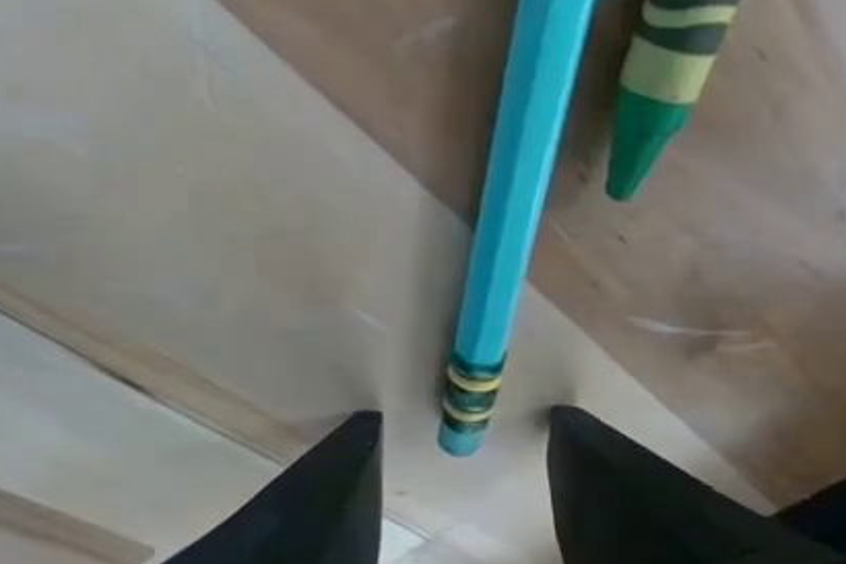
Prompt: Suppose I mirror this picture across its vertical axis. Would the green crayon at (669, 71) then appear on the right or left?
Response: left

Prompt: Someone told to hand over the left one of the green crayon at (669, 71) and the teal pencil at (521, 193), as seen in this photo, gives the green crayon at (669, 71). Was that wrong?
Response: yes

Prompt: In image coordinates where y increases downward, which object has the smaller y value: the green crayon at (669, 71) or the teal pencil at (521, 193)?
Response: the green crayon

Prompt: Which of the green crayon at (669, 71) or the teal pencil at (521, 193) survives longer if the picture is cropped downward from its top?
Response: the teal pencil

